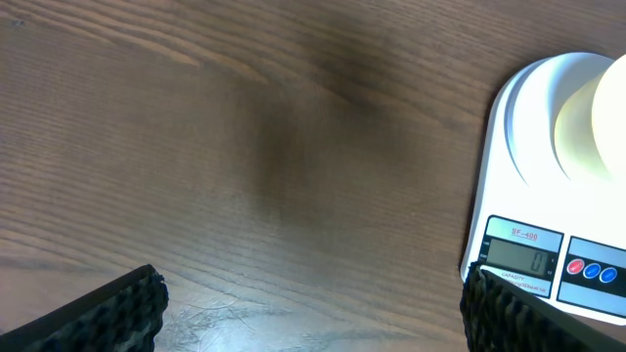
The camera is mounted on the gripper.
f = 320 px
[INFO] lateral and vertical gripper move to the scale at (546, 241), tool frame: Right 19.0 centimetres, then down 9.0 centimetres
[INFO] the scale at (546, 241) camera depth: 25.9 centimetres
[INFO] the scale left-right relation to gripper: Right
